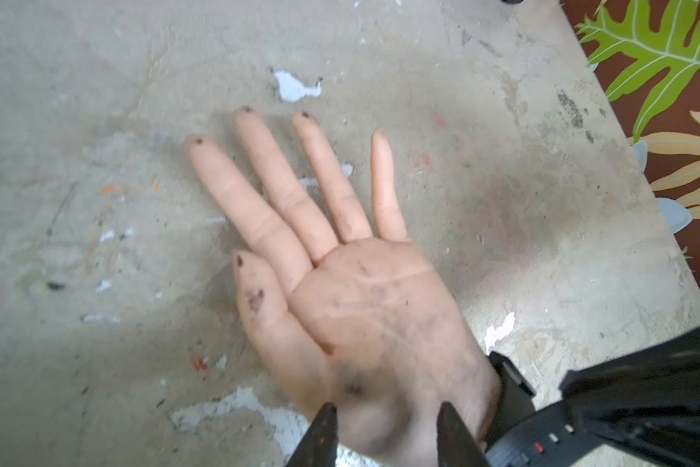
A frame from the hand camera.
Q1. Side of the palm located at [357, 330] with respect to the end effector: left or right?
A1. Left.

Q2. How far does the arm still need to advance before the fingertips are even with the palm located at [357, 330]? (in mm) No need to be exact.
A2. Approximately 31 millimeters.

